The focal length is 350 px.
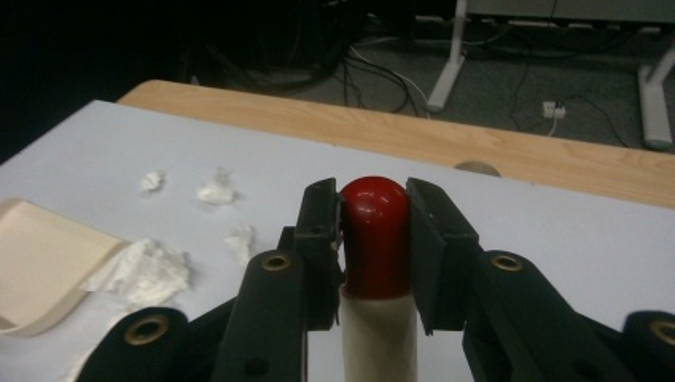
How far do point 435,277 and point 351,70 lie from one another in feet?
5.899

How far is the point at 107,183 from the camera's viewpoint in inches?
15.17

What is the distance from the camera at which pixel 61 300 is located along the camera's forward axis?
0.274 metres

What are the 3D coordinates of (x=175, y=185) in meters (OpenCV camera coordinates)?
(-0.173, -0.007, 0.371)

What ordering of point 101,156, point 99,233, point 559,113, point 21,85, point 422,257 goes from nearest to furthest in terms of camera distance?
point 422,257 → point 99,233 → point 101,156 → point 21,85 → point 559,113

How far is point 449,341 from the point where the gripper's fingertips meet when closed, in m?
0.170

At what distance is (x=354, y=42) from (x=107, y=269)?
1899 mm

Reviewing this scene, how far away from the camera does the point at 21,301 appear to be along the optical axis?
294 mm

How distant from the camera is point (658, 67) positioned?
1.292 meters

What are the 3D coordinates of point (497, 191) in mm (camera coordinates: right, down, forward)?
(148, 0, 317)

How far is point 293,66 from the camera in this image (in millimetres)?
1656

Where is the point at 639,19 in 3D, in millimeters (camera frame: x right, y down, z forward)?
(1099, -625, 1249)

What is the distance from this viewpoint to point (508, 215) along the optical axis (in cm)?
29.8

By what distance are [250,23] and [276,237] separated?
1453 mm

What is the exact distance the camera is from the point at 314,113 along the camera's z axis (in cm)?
46.7

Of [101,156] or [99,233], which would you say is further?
[101,156]

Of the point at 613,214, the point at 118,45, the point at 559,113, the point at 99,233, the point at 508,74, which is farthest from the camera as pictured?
the point at 508,74

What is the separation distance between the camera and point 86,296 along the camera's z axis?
11.43 inches

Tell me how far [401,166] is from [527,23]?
75.70 inches

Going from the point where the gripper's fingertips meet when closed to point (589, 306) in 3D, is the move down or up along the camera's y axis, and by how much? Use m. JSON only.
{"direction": "down", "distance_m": 0.072}

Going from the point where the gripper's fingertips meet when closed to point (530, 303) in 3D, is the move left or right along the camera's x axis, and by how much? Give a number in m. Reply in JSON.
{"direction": "right", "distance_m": 0.024}

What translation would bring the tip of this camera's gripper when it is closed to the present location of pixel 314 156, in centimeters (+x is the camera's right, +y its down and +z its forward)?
(-3.3, -4.6, 26.4)

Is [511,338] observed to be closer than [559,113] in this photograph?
Yes

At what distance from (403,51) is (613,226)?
67.25 inches

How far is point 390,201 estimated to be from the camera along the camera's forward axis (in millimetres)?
89

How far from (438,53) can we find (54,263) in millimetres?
1808

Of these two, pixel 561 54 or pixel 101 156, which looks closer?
pixel 101 156
